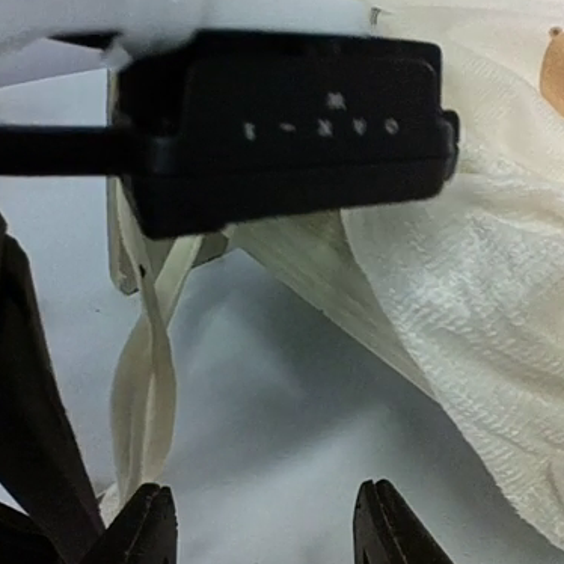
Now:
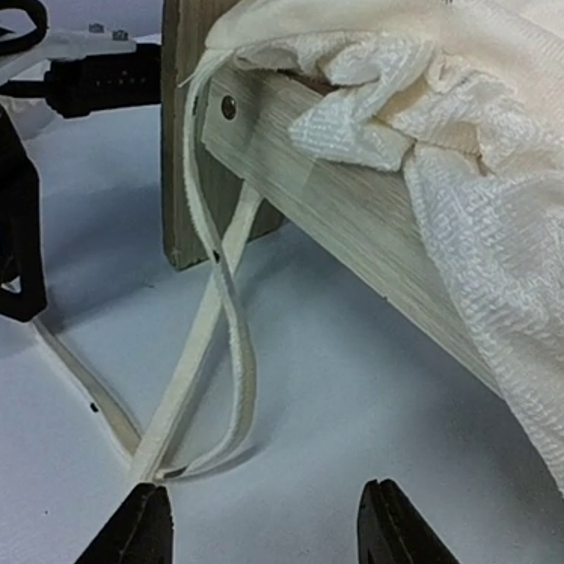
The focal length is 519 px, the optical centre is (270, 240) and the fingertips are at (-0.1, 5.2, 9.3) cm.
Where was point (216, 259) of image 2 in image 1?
[142, 273]
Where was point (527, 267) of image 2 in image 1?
[448, 266]
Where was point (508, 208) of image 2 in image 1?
[428, 212]
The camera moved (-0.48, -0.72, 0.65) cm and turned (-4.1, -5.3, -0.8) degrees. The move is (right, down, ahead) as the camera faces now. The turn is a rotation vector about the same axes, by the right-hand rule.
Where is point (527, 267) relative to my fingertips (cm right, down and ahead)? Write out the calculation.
In image 1: (448, 266)
Lens distortion: noticeable, but triangulation still works here
Without the rotation = (448, 266) rotated by (4.1, 5.3, 0.8) degrees = (503, 232)
Disparity in y = 232 - 267 = -35 px
Pixels from centre = 232 - 240 = -8 px
Depth = (focal length × move down - pixels from centre × move ahead) / disparity = (519 × (-0.72) - (-8) × 0.65) / (-35) = (-373.68 - (-5.2)) / (-35) = -368.48 / (-35) = 10.5 cm
Right of the camera ≈ 5.7 cm
Down from the camera ≈ 0.6 cm
Offset = (right, down, depth) - fingertips = (5.7, 0.6, 10.5) - (-0.1, 5.2, 9.3) = (5.8, -4.6, 1.2) cm
Between the fingers? no
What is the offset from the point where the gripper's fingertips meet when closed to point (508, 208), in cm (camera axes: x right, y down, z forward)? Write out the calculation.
In image 1: (428, 212)
Lens distortion: noticeable, but triangulation still works here
Without the rotation = (428, 212) rotated by (4.1, 5.3, 0.8) degrees = (484, 176)
Disparity in y = 176 - 208 = -32 px
Pixels from centre = 176 - 240 = -64 px
Depth = (focal length × move down - pixels from centre × move ahead) / disparity = (519 × (-0.72) - (-64) × 0.65) / (-32) = (-373.68 - (-41.6)) / (-32) = -332.08 / (-32) = 10.4 cm
Right of the camera ≈ 5.2 cm
Down from the camera ≈ -0.7 cm
Offset = (right, down, depth) - fingertips = (5.2, -0.7, 10.4) - (-0.1, 5.2, 9.3) = (5.3, -5.9, 1.1) cm
Between the fingers? no
